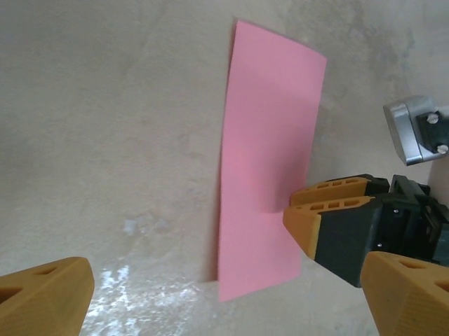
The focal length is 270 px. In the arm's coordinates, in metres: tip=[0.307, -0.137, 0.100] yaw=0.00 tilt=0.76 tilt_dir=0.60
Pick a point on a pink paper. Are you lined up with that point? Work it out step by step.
Pink paper: at (276, 75)
Where the gripper would land if lowered straight down: (134, 217)
Error right in the image ≈ 0.116 m
Error up in the image ≈ 0.101 m
Image right, in the arm's axes = (cos(yaw), sin(yaw)) = (cos(0.00), sin(0.00)) = (1.000, 0.000)
Image up, in the arm's axes = (-sin(yaw), cos(yaw)) = (0.000, 1.000)
Move = error right × image right + error up × image up = 0.116 × (1.000, 0.000) + 0.101 × (0.000, 1.000) = (0.116, 0.101) m
New position = tip + move = (0.307, -0.137) + (0.116, 0.101) = (0.423, -0.036) m
Length of the move = √(0.116² + 0.101²) = 0.154 m
Lined up (within 0.02 m)? 0.154 ≥ 0.02, so no
